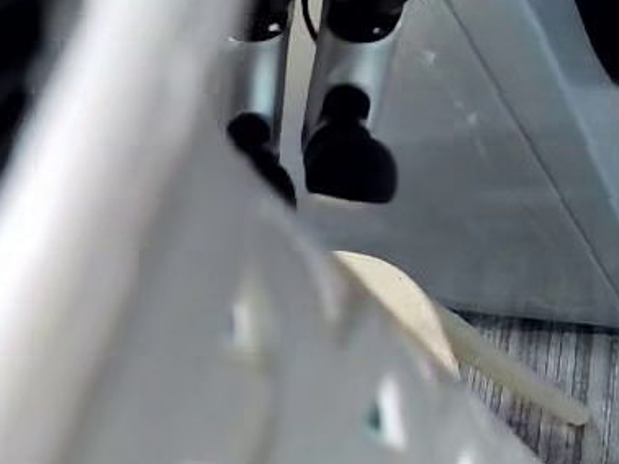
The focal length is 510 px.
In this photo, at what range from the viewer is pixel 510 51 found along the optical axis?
0.851 feet

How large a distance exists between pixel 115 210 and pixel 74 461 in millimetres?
31

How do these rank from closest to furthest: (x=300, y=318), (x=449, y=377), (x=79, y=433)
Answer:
1. (x=79, y=433)
2. (x=300, y=318)
3. (x=449, y=377)

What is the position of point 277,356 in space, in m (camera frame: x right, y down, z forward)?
(-0.005, 0.020, 0.080)

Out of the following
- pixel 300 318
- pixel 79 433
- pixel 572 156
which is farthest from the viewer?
pixel 572 156

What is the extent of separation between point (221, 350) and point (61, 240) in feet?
0.091

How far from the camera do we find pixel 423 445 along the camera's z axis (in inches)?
4.47

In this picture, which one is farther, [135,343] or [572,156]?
[572,156]

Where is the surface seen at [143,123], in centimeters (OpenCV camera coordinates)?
(-2.1, -1.3, 6.2)

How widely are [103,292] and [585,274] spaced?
0.493 meters

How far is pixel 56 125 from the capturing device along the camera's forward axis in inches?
2.42

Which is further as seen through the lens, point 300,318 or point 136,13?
point 300,318

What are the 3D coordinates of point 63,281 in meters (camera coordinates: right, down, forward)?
(-0.029, 0.006, 0.057)

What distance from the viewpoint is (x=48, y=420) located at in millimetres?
55

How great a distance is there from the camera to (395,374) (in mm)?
103

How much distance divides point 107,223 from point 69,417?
0.077 ft

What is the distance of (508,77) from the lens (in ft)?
0.898

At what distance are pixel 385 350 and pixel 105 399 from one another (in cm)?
5.6

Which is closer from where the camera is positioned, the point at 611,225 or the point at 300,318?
the point at 300,318

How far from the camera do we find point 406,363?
0.106 m

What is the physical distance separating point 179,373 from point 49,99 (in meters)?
0.039

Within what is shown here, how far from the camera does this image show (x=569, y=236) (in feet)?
1.363

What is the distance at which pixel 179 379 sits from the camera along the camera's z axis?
0.068 metres
